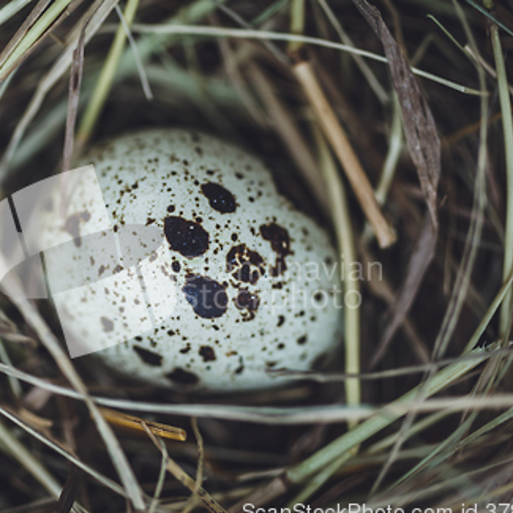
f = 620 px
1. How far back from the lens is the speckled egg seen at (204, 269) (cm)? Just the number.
5.6
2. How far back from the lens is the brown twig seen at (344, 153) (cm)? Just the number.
6.6
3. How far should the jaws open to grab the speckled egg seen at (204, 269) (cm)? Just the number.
2.9
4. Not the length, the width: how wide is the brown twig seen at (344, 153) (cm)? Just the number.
0.2
